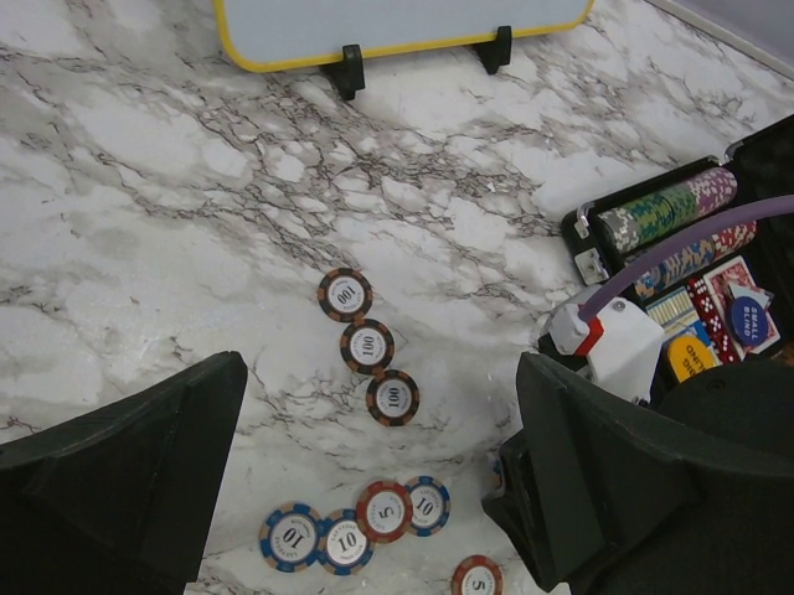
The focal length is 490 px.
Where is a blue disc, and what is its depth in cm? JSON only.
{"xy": [290, 533], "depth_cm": 30.4}
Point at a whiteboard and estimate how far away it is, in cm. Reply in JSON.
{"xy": [268, 36], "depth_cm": 32.8}
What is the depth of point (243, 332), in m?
0.32
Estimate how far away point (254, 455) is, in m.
0.31
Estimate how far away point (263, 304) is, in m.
0.33
